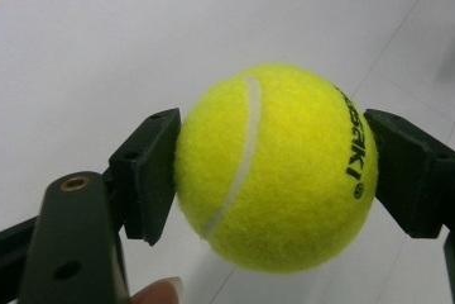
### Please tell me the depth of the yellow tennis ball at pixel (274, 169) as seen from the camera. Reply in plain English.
The yellow tennis ball at pixel (274, 169) is at a depth of 5.8 cm.

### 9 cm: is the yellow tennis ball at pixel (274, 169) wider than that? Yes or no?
No

